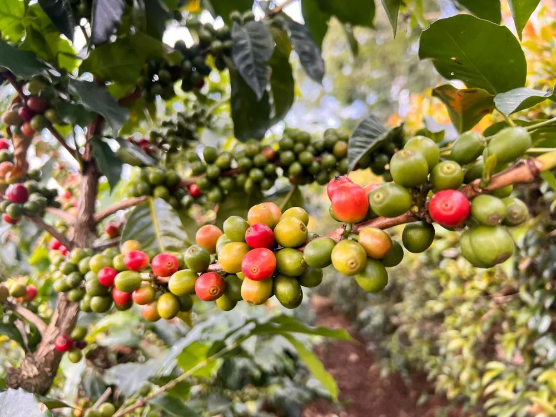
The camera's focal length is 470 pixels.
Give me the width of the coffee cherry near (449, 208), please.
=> 0.6 in
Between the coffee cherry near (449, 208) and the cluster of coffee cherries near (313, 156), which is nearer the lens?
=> the coffee cherry
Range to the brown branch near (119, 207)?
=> 13.5 in
